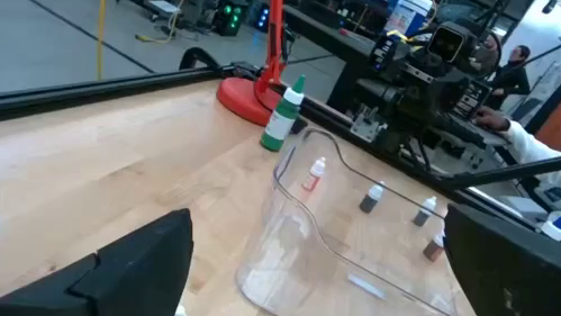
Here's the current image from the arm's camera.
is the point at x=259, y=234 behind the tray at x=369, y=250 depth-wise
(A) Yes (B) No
B
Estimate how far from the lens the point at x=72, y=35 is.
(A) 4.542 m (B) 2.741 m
B
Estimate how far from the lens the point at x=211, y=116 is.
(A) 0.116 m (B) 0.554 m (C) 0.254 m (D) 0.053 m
B
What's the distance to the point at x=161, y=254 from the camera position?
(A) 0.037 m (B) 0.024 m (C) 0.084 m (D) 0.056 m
C
